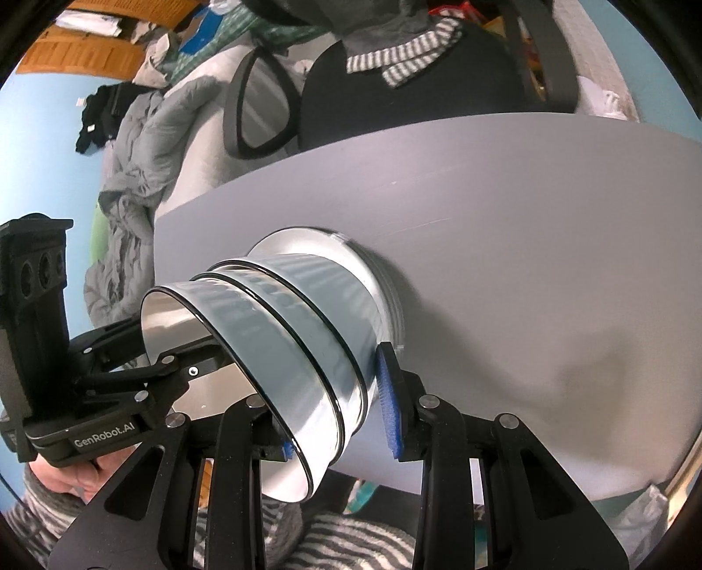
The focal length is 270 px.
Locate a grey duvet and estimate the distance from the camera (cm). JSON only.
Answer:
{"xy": [145, 167], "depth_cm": 75.1}

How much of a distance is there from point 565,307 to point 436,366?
116mm

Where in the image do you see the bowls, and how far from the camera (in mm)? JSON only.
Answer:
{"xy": [299, 333], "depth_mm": 96}

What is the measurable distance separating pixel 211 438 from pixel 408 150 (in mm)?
223

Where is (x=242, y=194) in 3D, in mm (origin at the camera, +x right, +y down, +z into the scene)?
(-121, -110, 296)

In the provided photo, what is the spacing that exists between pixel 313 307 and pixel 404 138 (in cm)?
16.8

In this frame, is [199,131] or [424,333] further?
[199,131]

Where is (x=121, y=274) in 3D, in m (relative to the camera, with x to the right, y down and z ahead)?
(-0.998, -0.048, 0.911)

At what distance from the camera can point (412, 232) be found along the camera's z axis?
204 millimetres

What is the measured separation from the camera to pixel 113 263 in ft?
2.840

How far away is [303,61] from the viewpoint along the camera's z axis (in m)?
0.953

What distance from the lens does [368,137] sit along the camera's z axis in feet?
0.691

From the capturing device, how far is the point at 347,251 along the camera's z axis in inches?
7.15

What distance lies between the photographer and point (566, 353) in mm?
150

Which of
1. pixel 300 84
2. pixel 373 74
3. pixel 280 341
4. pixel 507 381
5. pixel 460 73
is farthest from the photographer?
pixel 300 84

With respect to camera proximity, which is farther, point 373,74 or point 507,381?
point 373,74

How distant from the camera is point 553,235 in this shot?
0.149 metres

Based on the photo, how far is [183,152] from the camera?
0.794m

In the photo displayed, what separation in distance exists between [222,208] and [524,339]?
0.360m

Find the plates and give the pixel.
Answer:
(364, 259)
